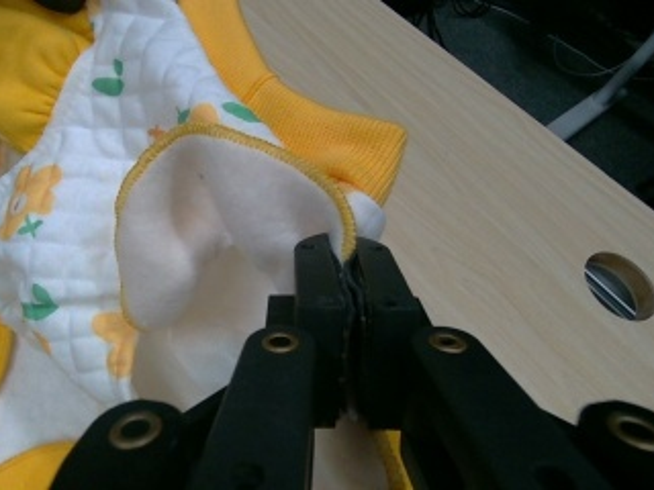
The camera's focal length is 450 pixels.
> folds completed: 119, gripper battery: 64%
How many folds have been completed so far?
119 folds have been completed.
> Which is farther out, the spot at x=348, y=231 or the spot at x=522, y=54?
spot at x=522, y=54
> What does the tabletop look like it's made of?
It looks like light wood or a wood-grain laminate.
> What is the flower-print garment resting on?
The flower-print garment is lying on the table.
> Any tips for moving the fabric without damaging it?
Grip gently, lift slowly, avoid snagging the stitching.
